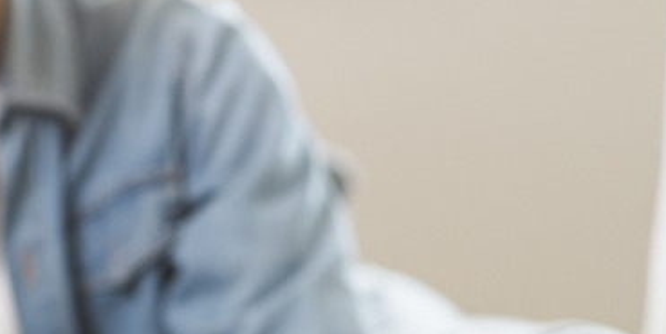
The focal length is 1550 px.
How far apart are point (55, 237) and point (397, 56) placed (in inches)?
43.1

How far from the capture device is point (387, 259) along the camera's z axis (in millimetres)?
2431

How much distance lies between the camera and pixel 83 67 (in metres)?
1.50

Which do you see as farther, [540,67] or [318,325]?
[540,67]

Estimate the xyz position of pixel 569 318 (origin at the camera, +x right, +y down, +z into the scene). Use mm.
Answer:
(364, 235, 2411)

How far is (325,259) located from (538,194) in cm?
106

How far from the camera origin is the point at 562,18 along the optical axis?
2411 mm

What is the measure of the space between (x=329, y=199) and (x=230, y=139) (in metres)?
0.13

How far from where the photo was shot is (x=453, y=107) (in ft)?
7.89

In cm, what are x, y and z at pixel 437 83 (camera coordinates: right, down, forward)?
(16, -13, 241)

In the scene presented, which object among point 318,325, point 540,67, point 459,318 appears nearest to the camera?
point 318,325

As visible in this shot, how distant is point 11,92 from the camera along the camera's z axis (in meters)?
1.42

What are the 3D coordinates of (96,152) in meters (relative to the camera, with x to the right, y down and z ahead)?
(-0.22, -0.01, 1.45)

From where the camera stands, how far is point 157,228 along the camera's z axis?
1.40 m

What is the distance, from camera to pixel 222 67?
1477 millimetres

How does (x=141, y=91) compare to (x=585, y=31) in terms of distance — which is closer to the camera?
(x=141, y=91)

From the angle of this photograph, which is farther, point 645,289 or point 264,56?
point 645,289

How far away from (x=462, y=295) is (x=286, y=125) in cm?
102

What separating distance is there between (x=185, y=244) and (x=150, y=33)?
8.8 inches

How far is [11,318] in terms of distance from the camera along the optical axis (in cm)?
140

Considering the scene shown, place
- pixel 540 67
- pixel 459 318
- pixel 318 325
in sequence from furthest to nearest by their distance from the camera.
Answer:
pixel 540 67, pixel 459 318, pixel 318 325

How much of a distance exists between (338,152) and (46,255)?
1.05 metres

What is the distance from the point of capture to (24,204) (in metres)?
1.40
